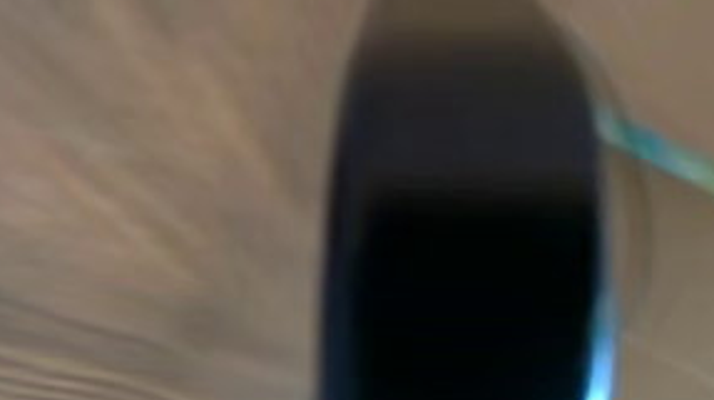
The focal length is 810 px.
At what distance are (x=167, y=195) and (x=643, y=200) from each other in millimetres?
883

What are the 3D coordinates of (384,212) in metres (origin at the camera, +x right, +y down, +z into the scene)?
(0.002, 0.001, 0.048)

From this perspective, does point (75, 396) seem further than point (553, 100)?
Yes

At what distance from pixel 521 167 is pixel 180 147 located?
18.3 centimetres

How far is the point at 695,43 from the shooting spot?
76.8 cm

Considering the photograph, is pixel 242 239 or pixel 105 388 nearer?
pixel 105 388

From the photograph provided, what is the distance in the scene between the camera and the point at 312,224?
1.145 feet

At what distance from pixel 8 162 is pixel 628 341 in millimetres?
913

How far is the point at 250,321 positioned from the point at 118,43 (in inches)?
7.03

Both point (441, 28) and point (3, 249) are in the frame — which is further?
point (3, 249)

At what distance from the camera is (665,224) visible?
99.8 cm

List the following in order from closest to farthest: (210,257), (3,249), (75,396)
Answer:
(3,249), (75,396), (210,257)

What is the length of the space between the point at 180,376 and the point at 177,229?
0.261 ft

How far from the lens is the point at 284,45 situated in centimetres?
24.8

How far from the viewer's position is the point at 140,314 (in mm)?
247

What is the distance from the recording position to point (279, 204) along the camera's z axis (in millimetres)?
306

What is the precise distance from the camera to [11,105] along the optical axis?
0.521ft

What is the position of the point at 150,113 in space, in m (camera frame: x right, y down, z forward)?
(-0.051, -0.021, 0.202)

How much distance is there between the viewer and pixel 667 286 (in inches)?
38.47

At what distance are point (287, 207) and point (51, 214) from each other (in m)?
0.134

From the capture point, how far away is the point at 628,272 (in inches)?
38.90

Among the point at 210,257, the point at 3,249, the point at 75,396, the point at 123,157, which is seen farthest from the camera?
the point at 210,257

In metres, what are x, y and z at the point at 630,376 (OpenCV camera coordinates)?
(0.329, 0.213, 0.954)
